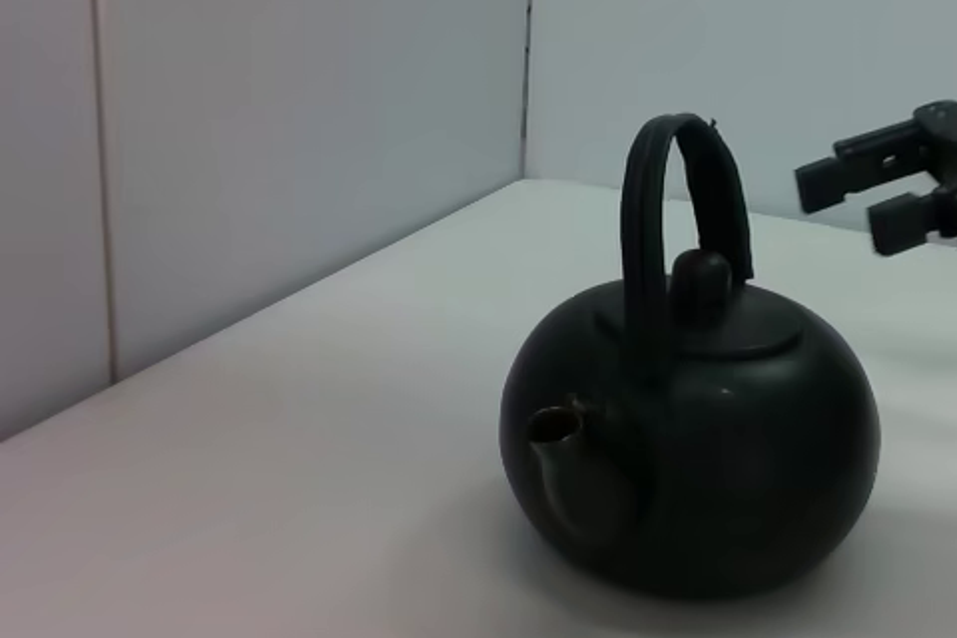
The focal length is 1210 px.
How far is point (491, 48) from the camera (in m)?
0.820
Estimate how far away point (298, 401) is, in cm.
53.0
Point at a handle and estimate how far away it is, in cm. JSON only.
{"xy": [706, 156], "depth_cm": 44.0}
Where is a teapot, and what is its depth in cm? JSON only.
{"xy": [692, 435], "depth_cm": 37.3}
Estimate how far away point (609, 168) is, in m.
0.881
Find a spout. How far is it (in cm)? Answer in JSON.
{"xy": [591, 499], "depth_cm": 35.4}
